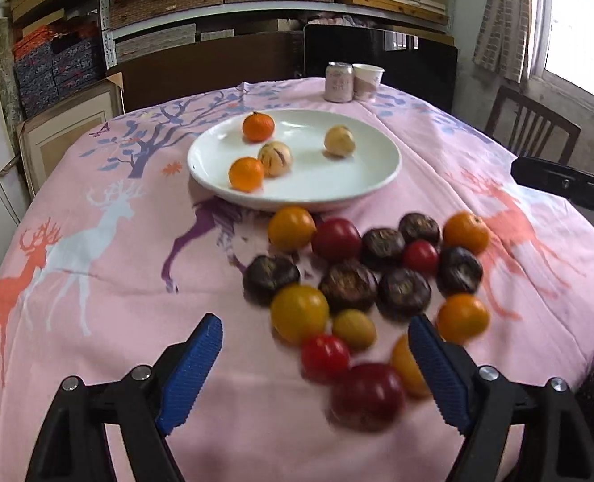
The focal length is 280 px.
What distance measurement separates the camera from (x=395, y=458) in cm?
10.5

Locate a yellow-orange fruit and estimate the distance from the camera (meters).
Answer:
[299, 312], 0.159 meters

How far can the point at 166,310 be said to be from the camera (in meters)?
0.19

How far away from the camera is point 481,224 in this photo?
0.20 metres

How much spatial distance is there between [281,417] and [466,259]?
0.598 ft

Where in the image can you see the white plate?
[377, 175]

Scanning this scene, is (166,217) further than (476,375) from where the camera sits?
Yes

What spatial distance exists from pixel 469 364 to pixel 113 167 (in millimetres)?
485

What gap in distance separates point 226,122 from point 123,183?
17.1cm

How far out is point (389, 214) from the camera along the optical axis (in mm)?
272

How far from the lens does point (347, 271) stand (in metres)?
0.19

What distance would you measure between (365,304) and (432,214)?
15.3cm

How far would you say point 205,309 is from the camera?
19.2 cm

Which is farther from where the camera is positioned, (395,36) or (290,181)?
(395,36)

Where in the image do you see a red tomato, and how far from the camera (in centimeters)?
(324, 357), 14.1 centimeters

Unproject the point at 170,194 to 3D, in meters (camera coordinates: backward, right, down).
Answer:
(-0.298, -0.150, -0.055)

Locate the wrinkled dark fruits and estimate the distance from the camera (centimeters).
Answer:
(403, 294), 17.9 centimeters

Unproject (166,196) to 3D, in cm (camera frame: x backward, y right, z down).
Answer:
(-29.5, -15.4, -5.2)

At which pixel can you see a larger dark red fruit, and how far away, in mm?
[366, 396], 117 mm

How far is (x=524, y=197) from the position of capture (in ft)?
0.98

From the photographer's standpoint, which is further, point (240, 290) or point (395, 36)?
point (395, 36)

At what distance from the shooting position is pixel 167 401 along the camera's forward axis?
0.06m
